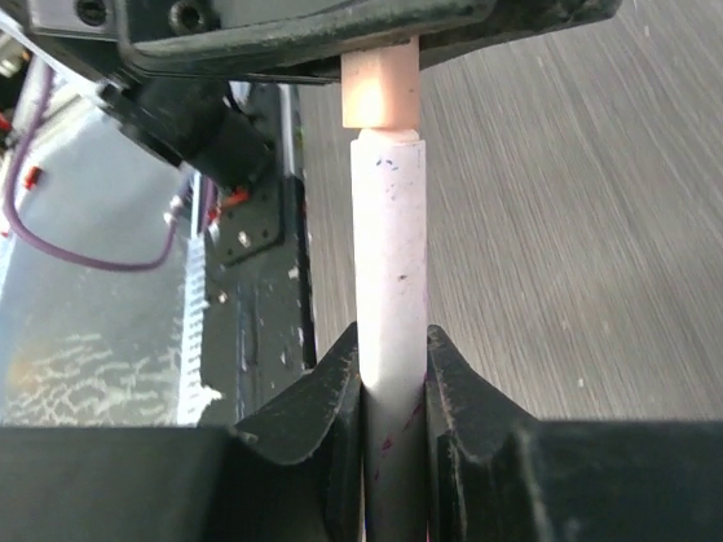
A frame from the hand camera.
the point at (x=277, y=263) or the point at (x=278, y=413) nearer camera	point at (x=278, y=413)
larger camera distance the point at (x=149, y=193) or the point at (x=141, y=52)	point at (x=149, y=193)
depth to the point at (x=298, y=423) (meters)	0.083
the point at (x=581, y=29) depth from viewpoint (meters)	0.387
